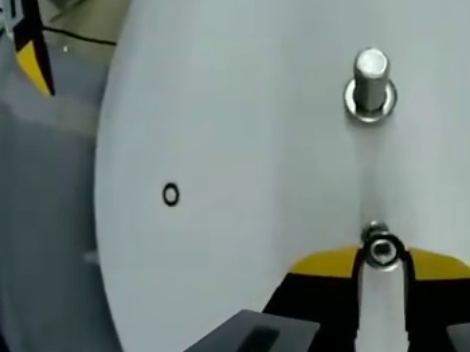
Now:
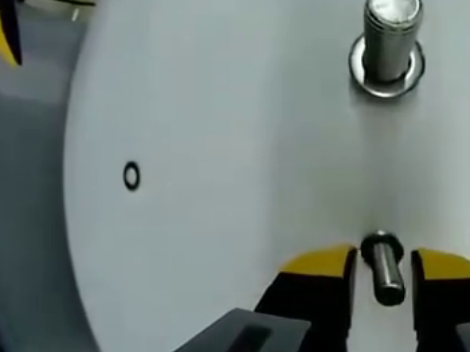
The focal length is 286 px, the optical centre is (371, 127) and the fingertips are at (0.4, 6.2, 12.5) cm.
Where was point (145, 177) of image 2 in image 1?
[183, 195]
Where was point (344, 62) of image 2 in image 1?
[339, 97]
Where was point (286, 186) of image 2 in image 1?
[297, 198]
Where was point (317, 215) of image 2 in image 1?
[319, 221]
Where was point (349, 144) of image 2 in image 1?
[345, 161]
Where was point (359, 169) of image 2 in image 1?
[354, 181]
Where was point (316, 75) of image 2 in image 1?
[318, 108]
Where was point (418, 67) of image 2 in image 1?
[392, 98]
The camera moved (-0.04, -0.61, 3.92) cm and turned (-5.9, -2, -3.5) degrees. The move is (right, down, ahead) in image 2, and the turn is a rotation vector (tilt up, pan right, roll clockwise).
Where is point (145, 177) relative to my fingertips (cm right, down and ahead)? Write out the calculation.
In image 1: (183, 195)
Lens distortion: too large to triangulate
Estimated depth: about 13.4 cm
Right of the camera: about -14.0 cm
Down from the camera: about 3.1 cm
From the fingertips = (right, down, depth) - fingertips = (-14.0, 3.1, 13.4) - (0.4, 6.2, 12.5) = (-14.4, -3.1, 0.9) cm
Between the fingers? no
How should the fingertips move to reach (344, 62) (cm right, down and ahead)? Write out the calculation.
In image 1: (339, 97)
Lens distortion: small
Without the rotation = (339, 97) rotated by (5.9, 2, 3.5) degrees = (351, 65)
Disparity in x = 351 - 344 = 7 px, too small to triangulate
Estimated depth: about 14.7 cm
Right of the camera = (x - centre x) * depth / focal length = (344 - 371) * 14.7 / 286 = -1.4 cm
Down from the camera = (y - centre y) * depth / focal length = (62 - 127) * 14.7 / 286 = -3.3 cm
From the fingertips = (right, down, depth) - fingertips = (-1.4, -3.3, 14.7) - (0.4, 6.2, 12.5) = (-1.8, -9.5, 2.2) cm
Between the fingers? no
